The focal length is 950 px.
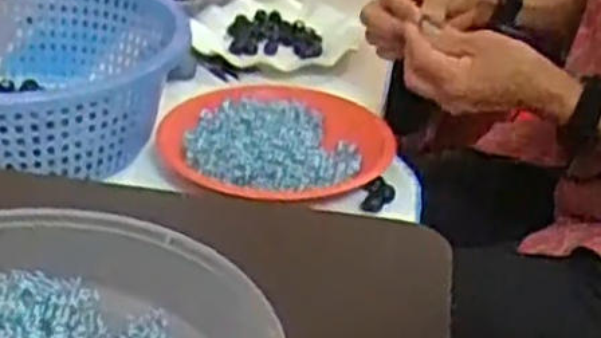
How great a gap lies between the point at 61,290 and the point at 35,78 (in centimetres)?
50.8

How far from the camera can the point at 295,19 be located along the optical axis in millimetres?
1098

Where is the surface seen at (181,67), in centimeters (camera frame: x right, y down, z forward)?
(-12.1, -10.3, 96.5)

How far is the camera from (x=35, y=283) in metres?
0.466

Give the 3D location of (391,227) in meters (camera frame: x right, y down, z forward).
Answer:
(0.053, 0.034, 0.552)

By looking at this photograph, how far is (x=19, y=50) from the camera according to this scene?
0.934m

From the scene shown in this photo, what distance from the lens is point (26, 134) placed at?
702 millimetres

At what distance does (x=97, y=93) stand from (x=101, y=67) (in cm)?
25.0

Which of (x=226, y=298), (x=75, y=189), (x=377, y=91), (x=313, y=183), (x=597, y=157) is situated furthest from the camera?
(x=377, y=91)

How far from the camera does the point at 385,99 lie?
3.333 feet

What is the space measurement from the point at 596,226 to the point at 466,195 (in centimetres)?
18.4

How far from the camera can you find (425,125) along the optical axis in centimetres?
102.4

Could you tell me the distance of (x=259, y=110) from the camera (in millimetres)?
843

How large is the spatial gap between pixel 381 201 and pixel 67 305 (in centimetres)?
36.0

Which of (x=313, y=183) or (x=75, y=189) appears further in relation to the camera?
(x=313, y=183)

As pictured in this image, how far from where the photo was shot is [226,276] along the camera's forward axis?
1.447 ft

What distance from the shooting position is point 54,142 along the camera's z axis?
0.713m

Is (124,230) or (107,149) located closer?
(124,230)

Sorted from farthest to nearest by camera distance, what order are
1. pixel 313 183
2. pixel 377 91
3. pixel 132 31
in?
pixel 377 91, pixel 132 31, pixel 313 183

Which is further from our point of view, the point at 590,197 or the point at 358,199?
the point at 590,197

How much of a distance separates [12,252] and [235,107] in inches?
15.35

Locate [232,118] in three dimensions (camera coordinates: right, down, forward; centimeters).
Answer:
(-5.9, -4.4, 82.7)

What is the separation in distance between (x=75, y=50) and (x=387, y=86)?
321 mm
